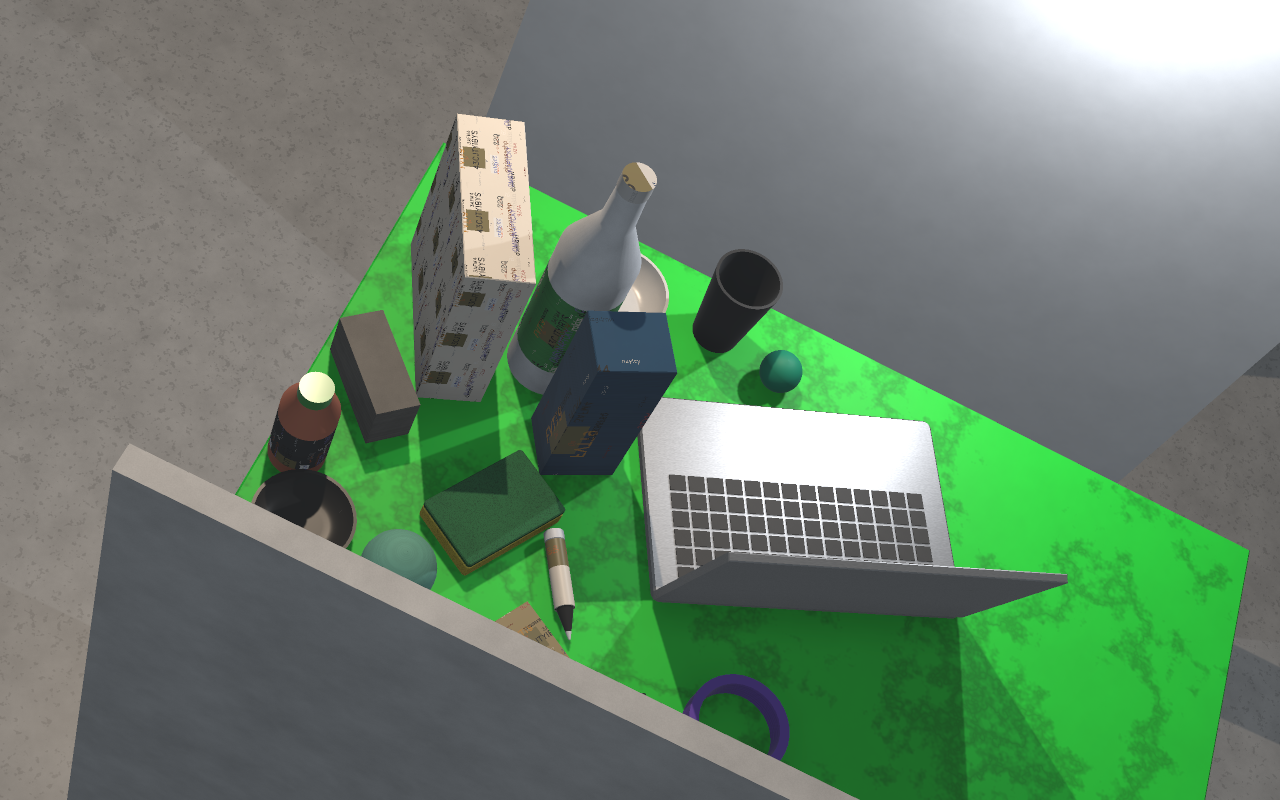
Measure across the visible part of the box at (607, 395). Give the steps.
Physical span ≈ 9.1 cm
Opposite edges: (557, 369), (647, 417)
Apparent span = √((647 - 557)² + (417 - 369)²) = 102 px
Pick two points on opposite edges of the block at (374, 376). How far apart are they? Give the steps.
Physical span ≈ 11.5 cm
Opposite edges: (351, 316), (397, 435)
Apparent span = √((397 - 351)² + (435 - 316)²) = 128 px
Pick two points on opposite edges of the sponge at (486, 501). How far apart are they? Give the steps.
Physical span ≈ 7.6 cm
Opposite edges: (471, 476), (513, 547)
Apparent span = √((513 - 471)² + (547 - 476)²) = 82 px
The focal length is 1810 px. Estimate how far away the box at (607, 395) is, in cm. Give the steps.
Distance = focal length · physical span / apparent span = 1810 · 9.1 / 102 = 161.5 cm
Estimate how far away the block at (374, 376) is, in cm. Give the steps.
Distance = focal length · physical span / apparent span = 1810 · 11.5 / 128 = 162.6 cm
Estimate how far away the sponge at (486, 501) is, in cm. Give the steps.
Distance = focal length · physical span / apparent span = 1810 · 7.6 / 82 = 167.8 cm
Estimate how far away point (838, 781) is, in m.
1.61
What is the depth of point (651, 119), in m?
2.19
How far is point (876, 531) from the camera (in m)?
1.75
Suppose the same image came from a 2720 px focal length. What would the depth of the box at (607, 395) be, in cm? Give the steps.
Distance = focal length · physical span / apparent span = 2720 · 9.1 / 102 = 242.7 cm
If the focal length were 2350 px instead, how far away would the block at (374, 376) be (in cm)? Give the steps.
Distance = focal length · physical span / apparent span = 2350 · 11.5 / 128 = 211.1 cm
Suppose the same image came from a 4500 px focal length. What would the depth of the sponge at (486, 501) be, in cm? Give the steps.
Distance = focal length · physical span / apparent span = 4500 · 7.6 / 82 = 417.1 cm
